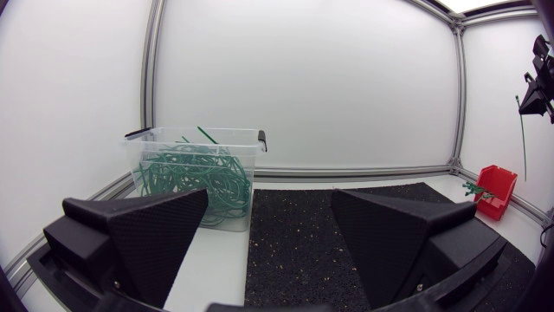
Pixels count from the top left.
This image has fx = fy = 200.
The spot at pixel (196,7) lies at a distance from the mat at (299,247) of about 74.9 centimetres.
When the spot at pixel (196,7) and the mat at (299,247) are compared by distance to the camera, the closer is the mat at (299,247).
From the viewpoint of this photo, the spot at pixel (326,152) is 64.4 centimetres away.
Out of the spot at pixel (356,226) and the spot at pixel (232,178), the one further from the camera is the spot at pixel (232,178).
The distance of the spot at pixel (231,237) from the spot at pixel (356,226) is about 31.0 centimetres.
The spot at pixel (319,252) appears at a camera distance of 27.9 centimetres.
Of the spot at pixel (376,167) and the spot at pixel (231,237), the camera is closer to the spot at pixel (231,237).
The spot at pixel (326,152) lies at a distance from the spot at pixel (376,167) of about 21.6 centimetres.
